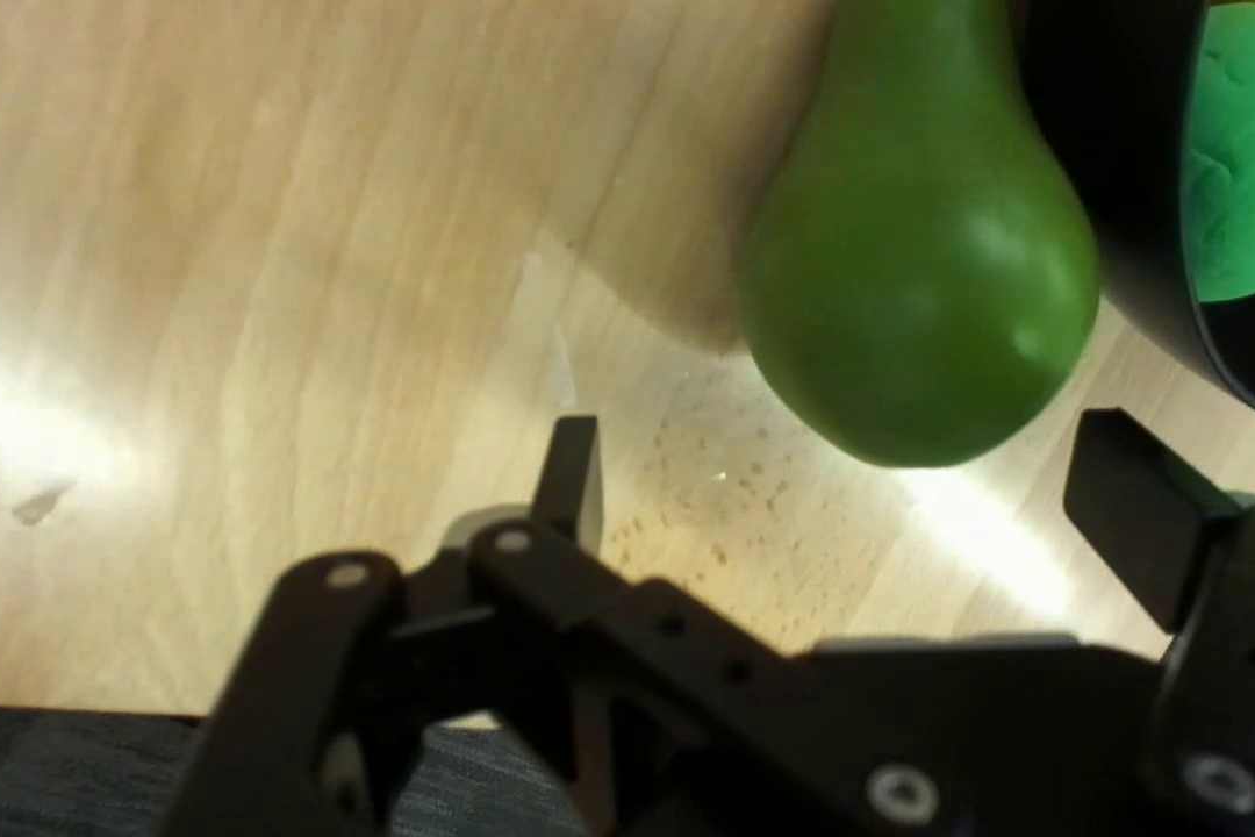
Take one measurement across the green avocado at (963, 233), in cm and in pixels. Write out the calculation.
Real span ~ 6.1 cm
Opposite edges: (750, 233), (1091, 233)
Apparent span = 1091 - 750 = 341 px
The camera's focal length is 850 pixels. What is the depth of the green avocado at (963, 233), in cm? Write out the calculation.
Distance from the camera = focal length * real span / apparent span = 850 * 6.1 / 341 = 15.2 cm
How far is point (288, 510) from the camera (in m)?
0.17
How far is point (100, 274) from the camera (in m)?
0.14
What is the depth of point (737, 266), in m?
0.19
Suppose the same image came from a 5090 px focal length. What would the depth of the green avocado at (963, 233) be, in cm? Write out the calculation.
Distance from the camera = focal length * real span / apparent span = 5090 * 6.1 / 341 = 91.1 cm
